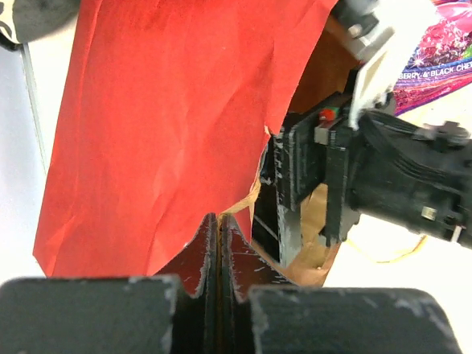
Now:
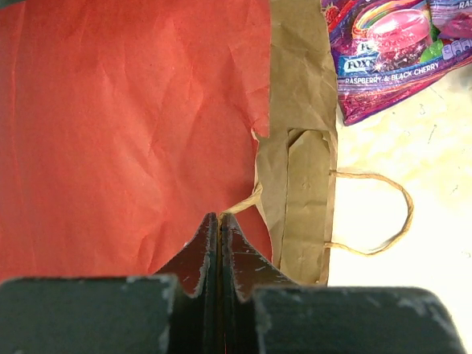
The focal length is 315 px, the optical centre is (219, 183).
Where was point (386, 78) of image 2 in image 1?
[425, 74]
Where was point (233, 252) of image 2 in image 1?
on the gripper
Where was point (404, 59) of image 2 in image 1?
[447, 54]
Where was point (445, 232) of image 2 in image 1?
out of view
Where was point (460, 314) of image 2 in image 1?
out of view
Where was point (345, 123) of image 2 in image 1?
hidden
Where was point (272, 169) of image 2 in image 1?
hidden
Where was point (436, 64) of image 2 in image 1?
out of view
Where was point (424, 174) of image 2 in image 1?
hidden
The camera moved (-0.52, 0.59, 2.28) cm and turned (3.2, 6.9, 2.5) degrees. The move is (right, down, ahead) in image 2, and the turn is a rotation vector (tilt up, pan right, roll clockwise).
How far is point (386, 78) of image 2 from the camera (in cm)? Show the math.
Same point in image 1: (425, 74)
Lens distortion: small
Corrected for the turn = (425, 74) rotated by (-3.2, -6.9, -2.5) degrees = (368, 92)
Parallax in x = 368 − 386 = -18 px
Pixels from centre = 368 − 219 = 149 px
Depth = (focal length × move right − pixels from centre × move ahead) ÷ parallax = (315 × (-0.52) − 149 × 2.28) ÷ (-18) = (-163.8 − 339.72) ÷ (-18) = -503.52 ÷ (-18) = 28.0 cm
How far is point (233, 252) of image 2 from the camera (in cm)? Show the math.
Same point in image 1: it moves with the camera, so can't triangulate
Depth ≈ 9.8 cm
